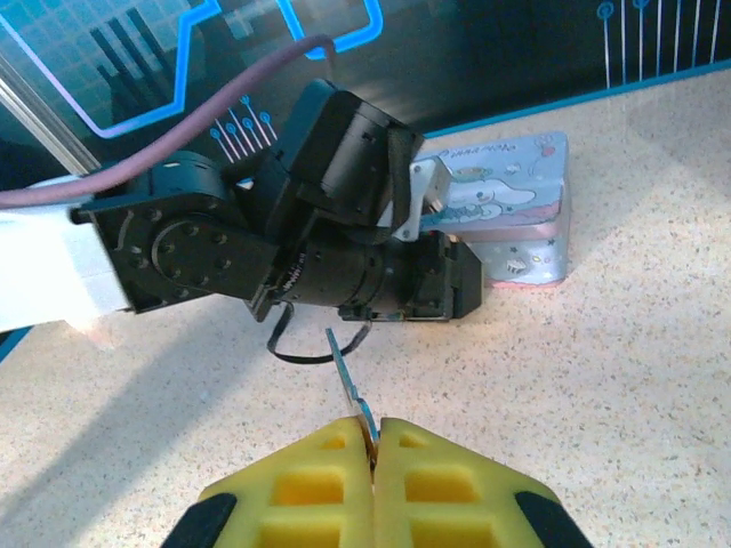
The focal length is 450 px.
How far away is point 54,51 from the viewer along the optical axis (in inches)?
29.05

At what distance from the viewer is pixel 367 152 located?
228 millimetres

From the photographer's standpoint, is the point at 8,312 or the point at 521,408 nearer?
the point at 8,312

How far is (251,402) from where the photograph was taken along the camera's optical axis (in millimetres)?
425

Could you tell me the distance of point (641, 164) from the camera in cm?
44.2

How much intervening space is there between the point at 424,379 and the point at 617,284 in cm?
17.4

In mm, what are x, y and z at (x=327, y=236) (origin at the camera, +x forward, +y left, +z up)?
(252, 22, 24)

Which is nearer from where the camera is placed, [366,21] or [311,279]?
[311,279]

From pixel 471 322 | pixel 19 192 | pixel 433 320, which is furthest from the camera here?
pixel 471 322

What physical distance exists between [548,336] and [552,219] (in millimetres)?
91

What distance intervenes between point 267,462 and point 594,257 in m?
0.384

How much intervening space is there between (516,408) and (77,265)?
28.5cm

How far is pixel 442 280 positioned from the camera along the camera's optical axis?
12.07 inches

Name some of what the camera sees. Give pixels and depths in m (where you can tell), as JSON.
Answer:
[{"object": "tin", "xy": [508, 194], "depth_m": 0.372}, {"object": "key", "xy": [346, 375]}]

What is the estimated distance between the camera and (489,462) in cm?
7.2

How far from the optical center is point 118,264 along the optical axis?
19.9 centimetres

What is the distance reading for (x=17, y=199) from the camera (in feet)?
0.603

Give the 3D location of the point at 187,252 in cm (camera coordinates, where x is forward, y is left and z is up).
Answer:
(20.4, 8.2, 1.2)
